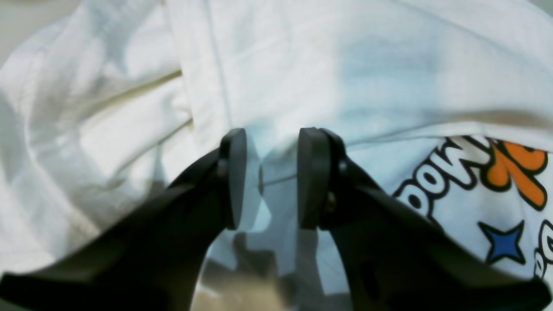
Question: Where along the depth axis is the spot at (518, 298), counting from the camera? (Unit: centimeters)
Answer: Roughly 3.9 cm.

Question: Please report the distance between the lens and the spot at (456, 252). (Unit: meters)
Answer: Looks like 0.053 m.

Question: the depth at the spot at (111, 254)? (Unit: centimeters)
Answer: Around 5.1 cm.

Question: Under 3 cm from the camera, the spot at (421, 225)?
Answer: No

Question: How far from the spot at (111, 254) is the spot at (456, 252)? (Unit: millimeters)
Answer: Looks like 77 mm.

